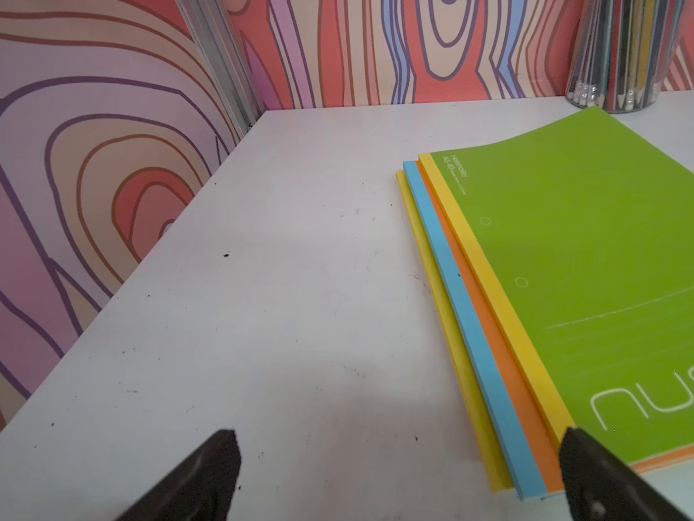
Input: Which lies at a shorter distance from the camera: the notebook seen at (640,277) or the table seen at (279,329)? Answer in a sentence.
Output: Of the notebook seen at (640,277) and the table seen at (279,329), nearest the camera position is the notebook.
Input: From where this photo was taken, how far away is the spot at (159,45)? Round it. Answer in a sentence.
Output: The camera's distance to the spot at (159,45) comes out to 0.38 m.
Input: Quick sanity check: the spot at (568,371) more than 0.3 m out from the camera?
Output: no
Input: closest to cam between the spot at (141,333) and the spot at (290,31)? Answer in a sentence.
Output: Between the spot at (141,333) and the spot at (290,31), the one more in the foreground is the spot at (141,333).
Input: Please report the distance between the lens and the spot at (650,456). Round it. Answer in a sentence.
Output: Seen from the camera, the spot at (650,456) lies at a depth of 0.11 m.
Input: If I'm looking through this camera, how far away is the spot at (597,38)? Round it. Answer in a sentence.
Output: From the viewpoint of this photo, the spot at (597,38) is 0.27 m away.
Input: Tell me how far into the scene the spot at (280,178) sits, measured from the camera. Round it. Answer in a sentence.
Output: Measured from the camera, the spot at (280,178) is 0.34 m away.
